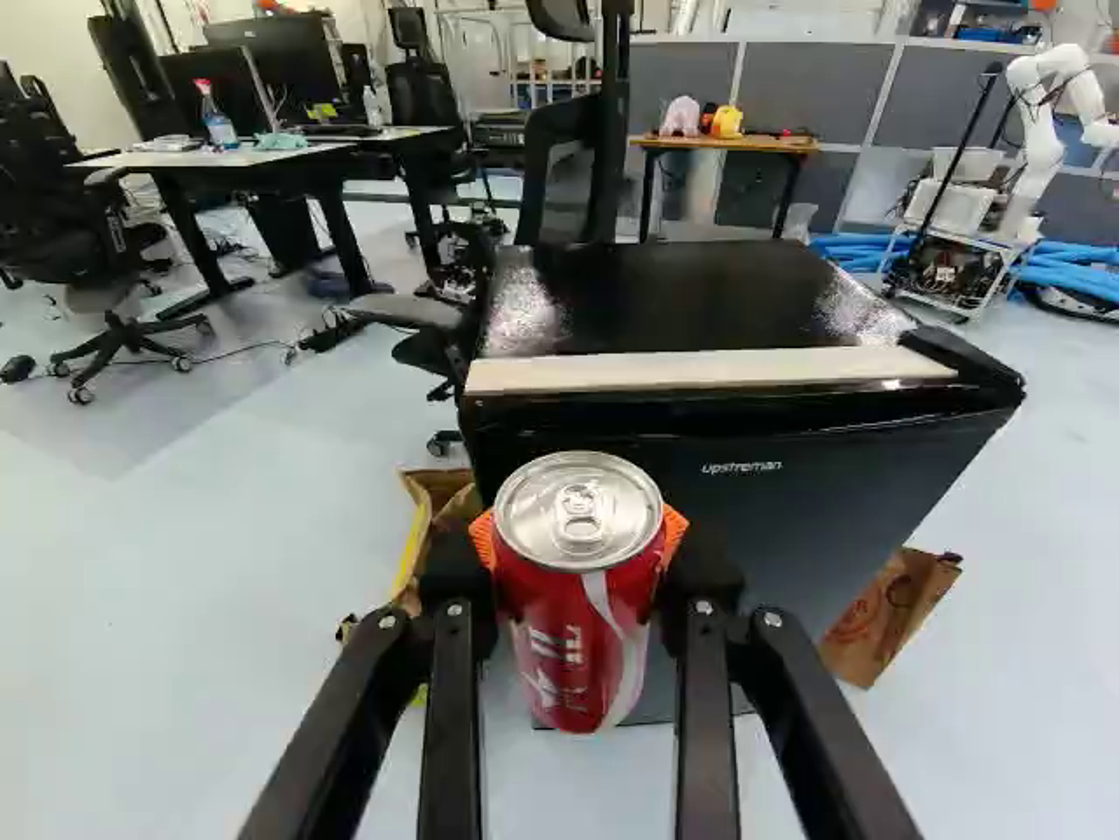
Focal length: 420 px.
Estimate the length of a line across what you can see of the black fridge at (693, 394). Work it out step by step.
Physical size ≈ 51.4 cm
Endpoints: (485, 306), (940, 498)
Size in the image = √((940 - 485)² + (498 - 306)²) = 494 px
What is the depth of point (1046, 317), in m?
2.289
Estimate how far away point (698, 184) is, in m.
2.965
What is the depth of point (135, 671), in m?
0.897
